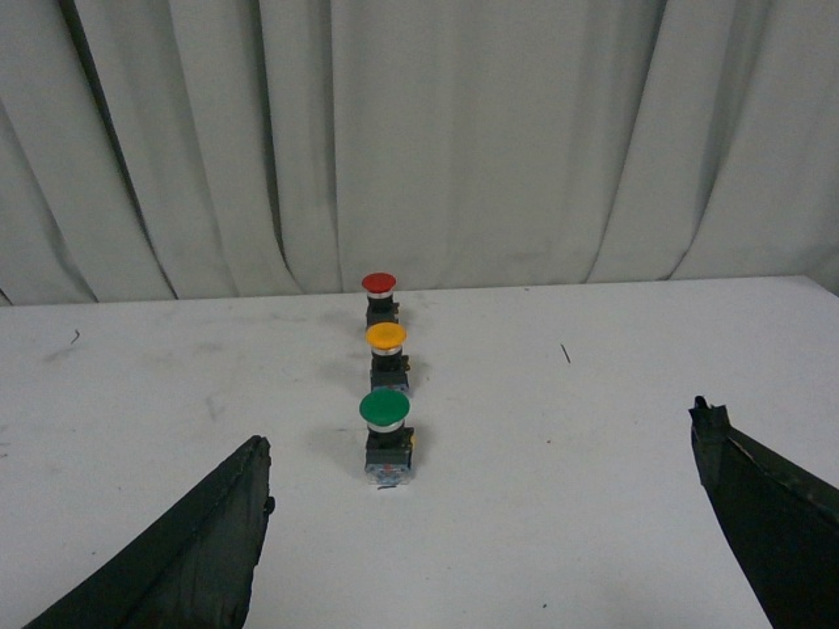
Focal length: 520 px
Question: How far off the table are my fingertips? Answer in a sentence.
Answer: The tips are 26.2 centimetres up.

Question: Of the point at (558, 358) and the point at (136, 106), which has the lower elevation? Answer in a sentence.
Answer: The point at (558, 358) is lower.

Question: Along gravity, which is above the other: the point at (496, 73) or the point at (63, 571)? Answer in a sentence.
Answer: It's the point at (496, 73).

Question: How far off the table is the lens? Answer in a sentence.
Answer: The camera is at 33.3 centimetres.

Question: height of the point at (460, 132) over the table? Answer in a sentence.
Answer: Its height is 21.6 centimetres.

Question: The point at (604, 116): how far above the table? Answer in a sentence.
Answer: Its height is 22.9 centimetres.

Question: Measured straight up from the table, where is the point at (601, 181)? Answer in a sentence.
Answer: It's 15.3 centimetres up.

